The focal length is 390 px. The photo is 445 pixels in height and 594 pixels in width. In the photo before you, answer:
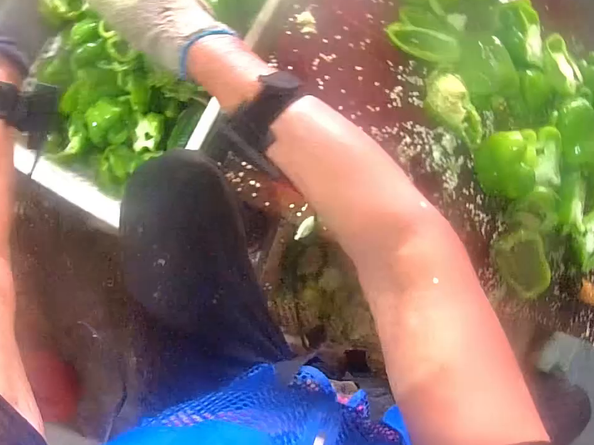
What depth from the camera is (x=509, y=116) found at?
1.515 feet

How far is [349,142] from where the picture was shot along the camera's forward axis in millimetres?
244

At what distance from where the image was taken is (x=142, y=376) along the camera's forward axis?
36.0cm

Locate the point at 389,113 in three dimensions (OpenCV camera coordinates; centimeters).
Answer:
(11.1, -12.4, 43.0)

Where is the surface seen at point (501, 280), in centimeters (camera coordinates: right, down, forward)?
(28.2, 8.6, 47.3)

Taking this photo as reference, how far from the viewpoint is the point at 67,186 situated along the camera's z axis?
1.577 feet

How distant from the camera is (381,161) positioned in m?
0.24

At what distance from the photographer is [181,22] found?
0.25 metres

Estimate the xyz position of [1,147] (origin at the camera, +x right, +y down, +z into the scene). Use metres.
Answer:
(-0.275, -0.063, 0.279)

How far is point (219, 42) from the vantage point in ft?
0.84

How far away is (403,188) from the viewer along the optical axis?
0.782ft

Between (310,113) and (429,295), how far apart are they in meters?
0.14

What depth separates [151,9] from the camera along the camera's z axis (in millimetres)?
250
